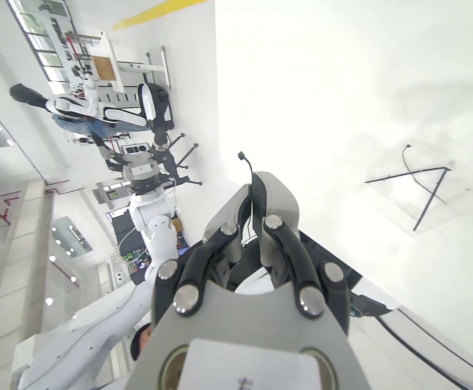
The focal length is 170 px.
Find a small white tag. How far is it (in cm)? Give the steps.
Position in the image: (214, 365)
Opposite edges: (184, 364), (317, 364)
Apparent size = 317 - 184 = 133 px
True size ~ 3.5 cm
Depth = focal length * true size / apparent size = 170 * 3.5 / 133 = 4.5 cm
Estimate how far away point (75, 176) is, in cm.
475.6
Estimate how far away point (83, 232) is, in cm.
505.8
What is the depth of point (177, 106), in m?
2.382
